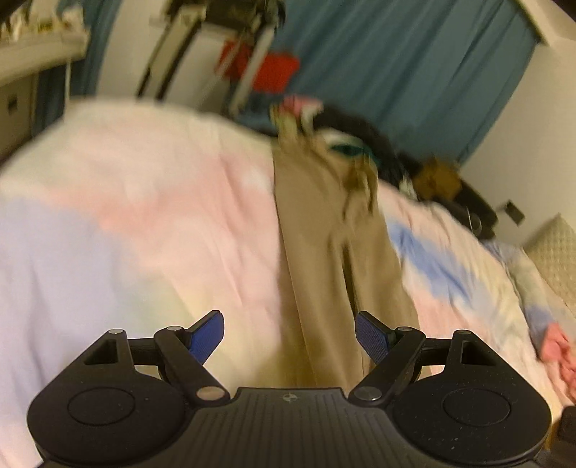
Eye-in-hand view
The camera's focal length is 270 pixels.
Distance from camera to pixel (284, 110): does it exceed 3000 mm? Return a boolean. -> false
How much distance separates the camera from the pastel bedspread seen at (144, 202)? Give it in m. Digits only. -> 0.294
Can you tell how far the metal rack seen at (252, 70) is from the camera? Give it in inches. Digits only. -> 33.3
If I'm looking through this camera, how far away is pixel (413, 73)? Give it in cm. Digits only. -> 126.6
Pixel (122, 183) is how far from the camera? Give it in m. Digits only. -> 0.297
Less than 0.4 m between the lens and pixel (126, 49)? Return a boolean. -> false
